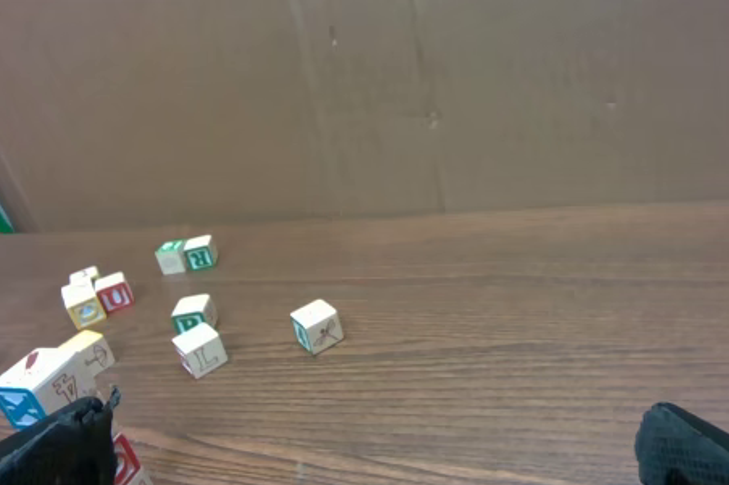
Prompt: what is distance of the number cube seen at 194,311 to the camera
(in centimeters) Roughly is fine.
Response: ~48 centimeters

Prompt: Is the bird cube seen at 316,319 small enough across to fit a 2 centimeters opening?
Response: nope

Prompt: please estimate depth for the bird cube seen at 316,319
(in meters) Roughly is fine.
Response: ~0.43 meters

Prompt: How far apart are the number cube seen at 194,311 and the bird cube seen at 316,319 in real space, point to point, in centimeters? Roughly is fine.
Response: ~13 centimeters

